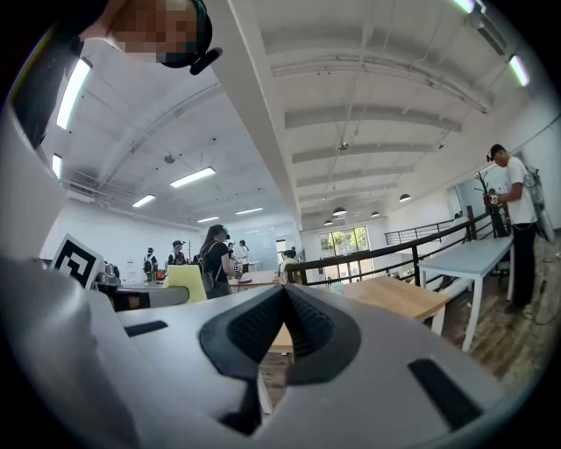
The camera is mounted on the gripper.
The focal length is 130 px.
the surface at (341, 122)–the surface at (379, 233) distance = 209.4 in
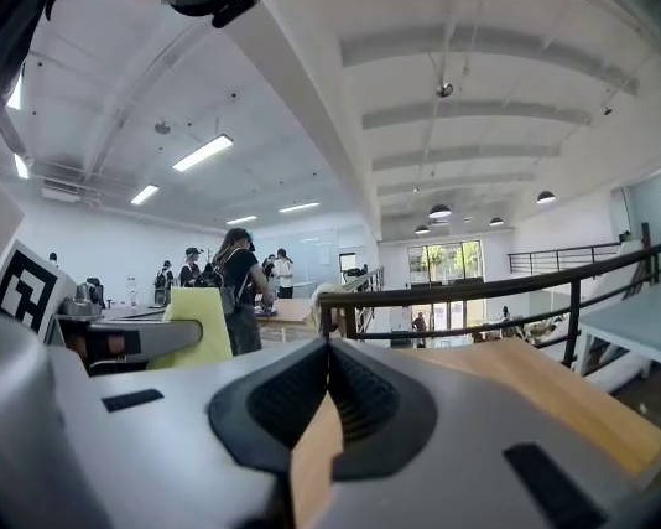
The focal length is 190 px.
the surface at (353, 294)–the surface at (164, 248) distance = 240.3 in
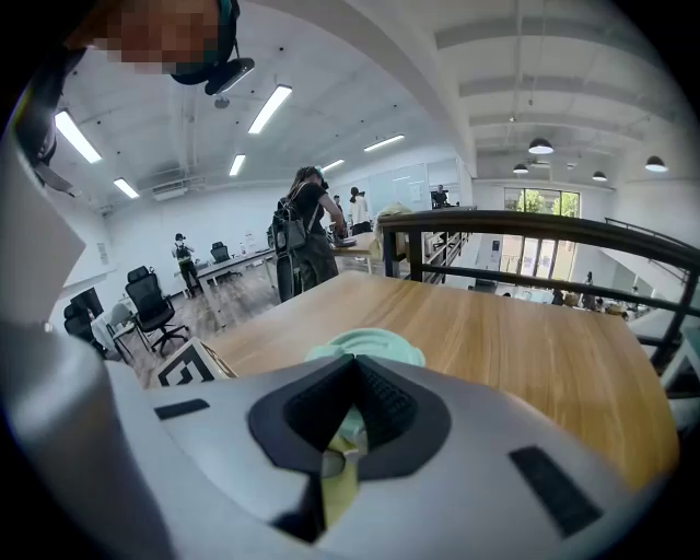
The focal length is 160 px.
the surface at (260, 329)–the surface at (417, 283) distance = 23.1 in
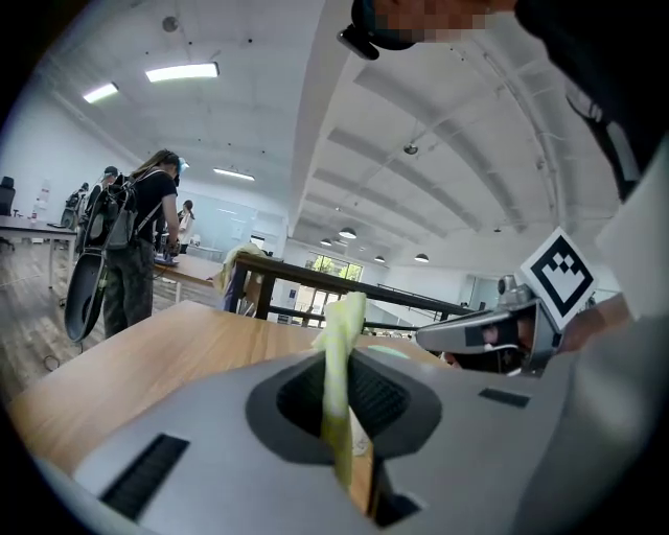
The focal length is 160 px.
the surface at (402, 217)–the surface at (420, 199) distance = 46.5 in
